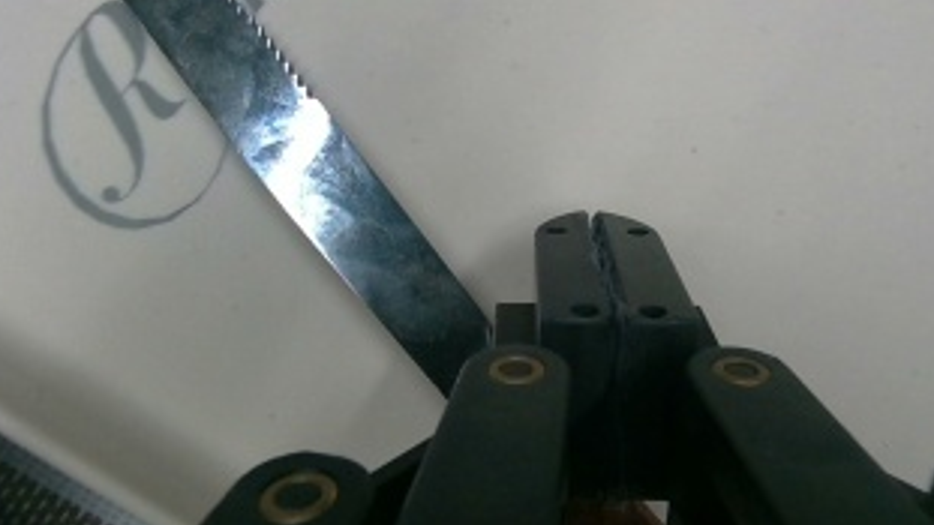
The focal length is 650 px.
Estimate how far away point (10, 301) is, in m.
0.100
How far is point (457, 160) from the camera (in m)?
0.109
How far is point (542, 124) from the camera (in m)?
0.111
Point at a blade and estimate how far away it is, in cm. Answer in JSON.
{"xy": [292, 145], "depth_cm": 10.7}
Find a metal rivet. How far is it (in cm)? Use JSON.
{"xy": [298, 499], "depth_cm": 5.9}
